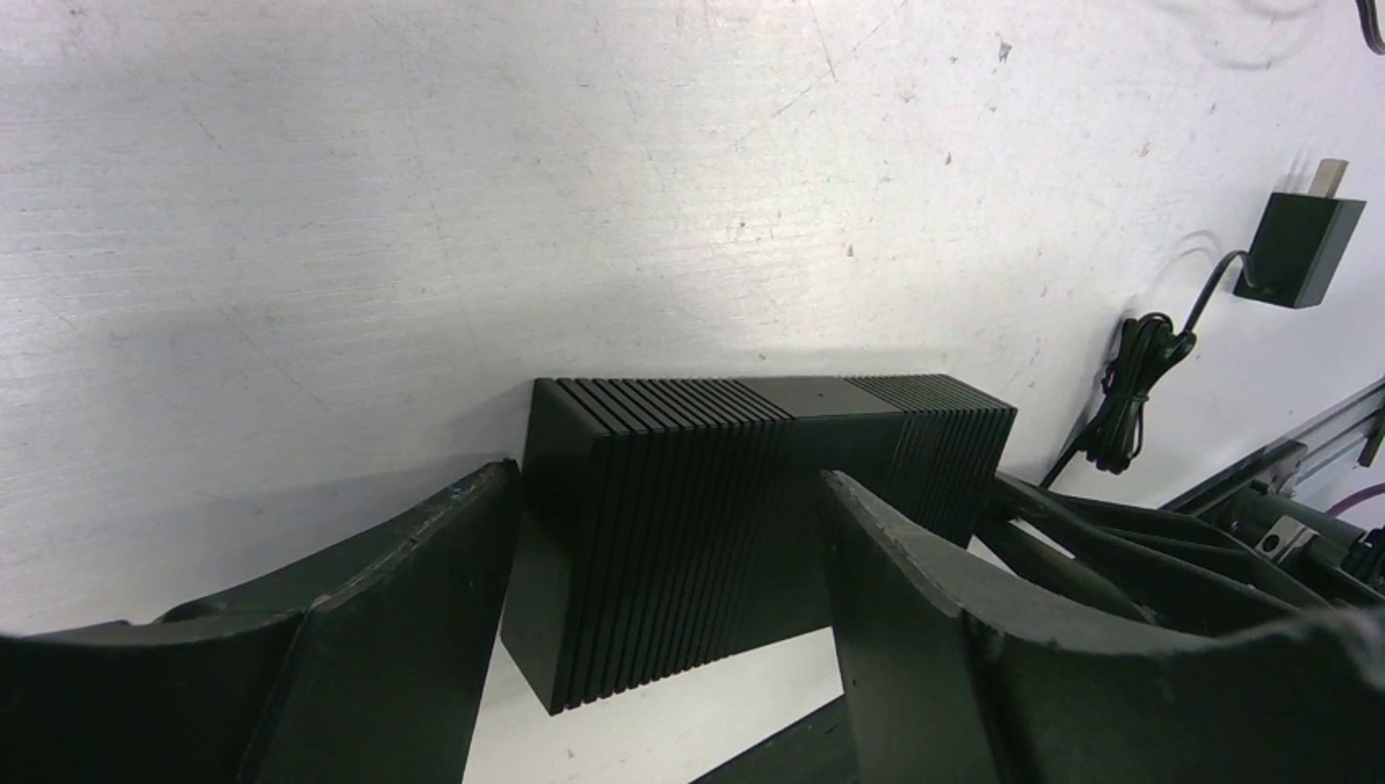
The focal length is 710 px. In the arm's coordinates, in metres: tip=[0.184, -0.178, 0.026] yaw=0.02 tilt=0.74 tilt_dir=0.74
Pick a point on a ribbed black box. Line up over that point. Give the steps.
Ribbed black box: pixel (665, 579)
Where the gripper would land: (664, 481)
Gap right in the picture ≈ -0.003 m
Gap up in the picture ≈ -0.020 m
Picture right, in the arm's axes = (cos(yaw), sin(yaw)) = (cos(0.02), sin(0.02)) = (1.000, 0.020)
Picture up, in the arm's axes = (-sin(yaw), cos(yaw)) = (-0.020, 1.000)
Move = gap right * picture right + gap up * picture up = -0.003 * (1.000, 0.020) + (-0.020) * (-0.020, 1.000) = (-0.003, -0.020) m
Target = tip + move = (0.184, -0.178) + (-0.003, -0.020) = (0.181, -0.198) m
Length of the move = sqrt((-0.003)^2 + (-0.020)^2) = 0.02022 m
Lined up before the move (within 0.02 m)? 0.02022 >= 0.02, so no
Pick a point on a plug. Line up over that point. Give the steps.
Plug: pixel (1305, 229)
Where the gripper would land: (664, 481)
Gap right in the picture ≈ 0.343 m
Gap up in the picture ≈ 0.019 m
Picture right, in the arm's axes = (cos(yaw), sin(yaw)) = (cos(0.02), sin(0.02)) = (1.000, 0.020)
Picture up, in the arm's axes = (-sin(yaw), cos(yaw)) = (-0.020, 1.000)
Move = gap right * picture right + gap up * picture up = 0.343 * (1.000, 0.020) + 0.019 * (-0.020, 1.000) = (0.343, 0.026) m
Target = tip + move = (0.184, -0.178) + (0.343, 0.026) = (0.527, -0.152) m
Length of the move = sqrt(0.343^2 + 0.026^2) = 0.344 m
Lined up before the move (within 0.02 m)? 0.344 >= 0.02, so no
